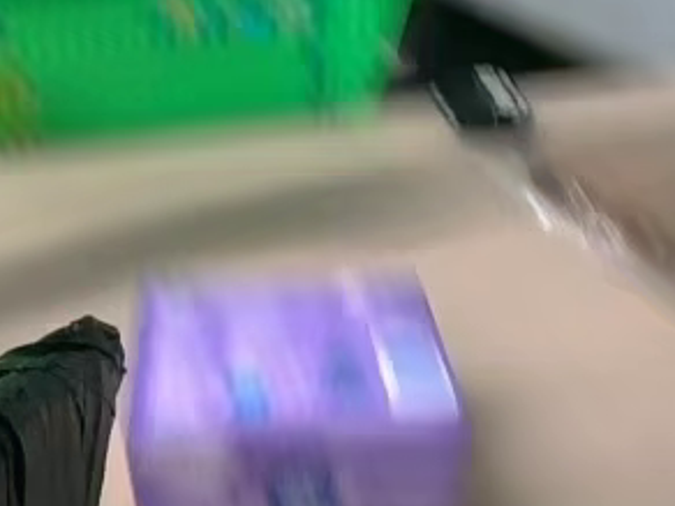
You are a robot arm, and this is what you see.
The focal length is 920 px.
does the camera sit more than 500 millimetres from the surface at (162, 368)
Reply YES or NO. NO.
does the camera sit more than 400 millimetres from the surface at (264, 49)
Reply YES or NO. YES.
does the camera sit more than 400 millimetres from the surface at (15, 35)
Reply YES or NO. YES.
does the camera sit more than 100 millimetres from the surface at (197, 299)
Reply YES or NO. YES.
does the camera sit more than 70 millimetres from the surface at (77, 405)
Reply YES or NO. YES.
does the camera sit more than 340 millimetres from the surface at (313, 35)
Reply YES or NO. YES.
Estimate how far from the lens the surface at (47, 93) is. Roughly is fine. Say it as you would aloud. Six hundred thirty-six millimetres.
